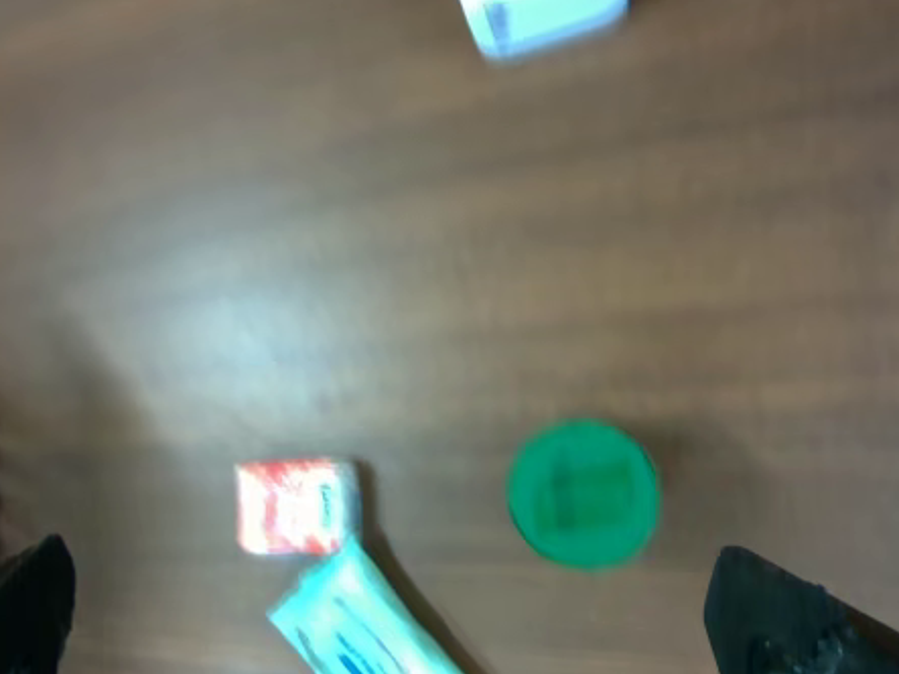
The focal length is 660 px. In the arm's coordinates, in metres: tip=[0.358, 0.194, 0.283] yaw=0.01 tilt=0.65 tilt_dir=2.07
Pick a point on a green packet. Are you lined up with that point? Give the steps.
Green packet: at (343, 620)
Where the gripper would land, going straight down: (554, 473)
Offset right in the picture ≈ -0.127 m
Offset up in the picture ≈ -0.091 m
Picture right, in the arm's axes = (cos(yaw), sin(yaw)) = (cos(0.01), sin(0.01)) = (1.000, 0.010)
Picture up, in the arm's axes = (-sin(yaw), cos(yaw)) = (-0.010, 1.000)
Move = offset right × picture right + offset up × picture up = -0.127 × (1.000, 0.010) + (-0.091) × (-0.010, 1.000) = (-0.126, -0.092) m
Goal = tip + move = (0.358, 0.194) + (-0.126, -0.092) = (0.232, 0.102) m
Distance to move = √((-0.126)² + (-0.092)²) = 0.156 m
Lined up (within 0.02 m)? 0.156 ≥ 0.02, so no
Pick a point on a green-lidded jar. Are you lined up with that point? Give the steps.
Green-lidded jar: at (583, 480)
Where the gripper would land, going straight down: (554, 473)
Offset right in the picture ≈ 0.013 m
Offset up in the picture ≈ -0.003 m
Picture right, in the arm's axes = (cos(yaw), sin(yaw)) = (cos(0.01), sin(0.01)) = (1.000, 0.010)
Picture up, in the arm's axes = (-sin(yaw), cos(yaw)) = (-0.010, 1.000)
Move = offset right × picture right + offset up × picture up = 0.013 × (1.000, 0.010) + (-0.003) × (-0.010, 1.000) = (0.013, -0.003) m
Goal = tip + move = (0.358, 0.194) + (0.013, -0.003) = (0.371, 0.191) m
Distance to move = √(0.013² + (-0.003)²) = 0.013 m
Lined up (within 0.02 m)? 0.013 < 0.02, so yes
